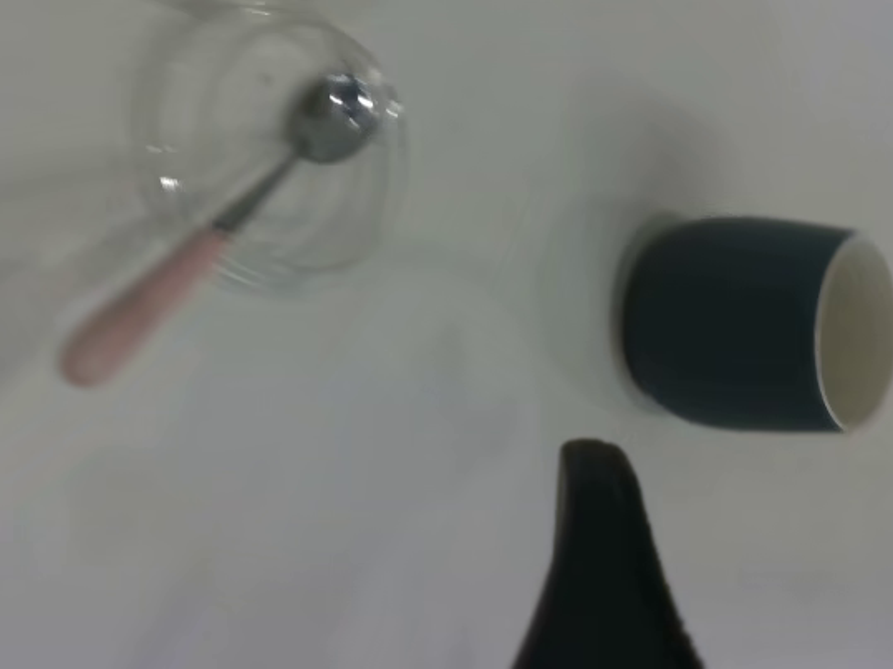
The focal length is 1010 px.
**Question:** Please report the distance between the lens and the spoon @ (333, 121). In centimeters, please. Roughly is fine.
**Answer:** It's roughly 34 centimeters from the lens.

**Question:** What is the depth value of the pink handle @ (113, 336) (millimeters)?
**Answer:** 284 millimeters or so.

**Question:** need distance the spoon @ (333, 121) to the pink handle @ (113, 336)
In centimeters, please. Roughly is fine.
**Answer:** It comes to 10 centimeters.

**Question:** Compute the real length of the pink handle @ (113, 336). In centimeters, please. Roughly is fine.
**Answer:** I make the pink handle @ (113, 336) about 6 centimeters.

